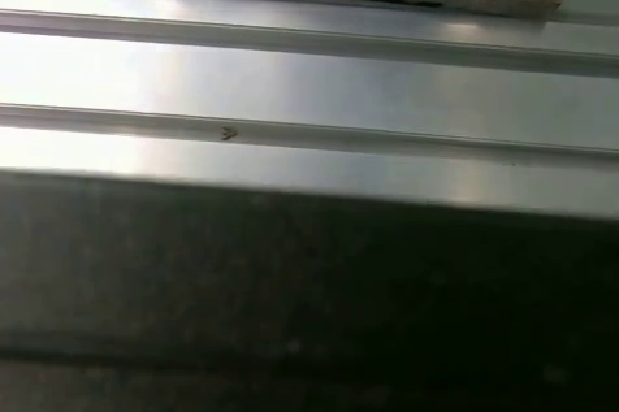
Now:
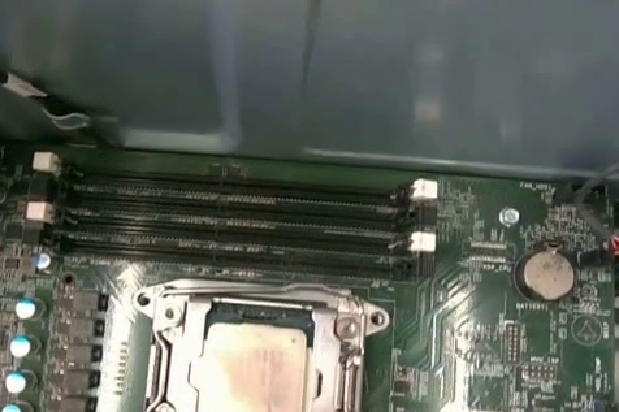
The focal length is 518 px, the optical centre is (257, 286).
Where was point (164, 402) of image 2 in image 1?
out of view
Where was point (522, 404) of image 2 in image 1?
out of view
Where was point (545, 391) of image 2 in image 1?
out of view
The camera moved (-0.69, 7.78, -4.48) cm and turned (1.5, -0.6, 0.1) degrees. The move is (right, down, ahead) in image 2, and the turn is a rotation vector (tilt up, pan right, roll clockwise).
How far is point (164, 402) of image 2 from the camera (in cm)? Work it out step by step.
Match in image 1: out of view, so can't triangulate
Depth ≈ 20.1 cm
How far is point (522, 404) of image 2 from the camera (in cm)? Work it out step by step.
Match in image 1: out of view, so can't triangulate
Depth ≈ 20.3 cm
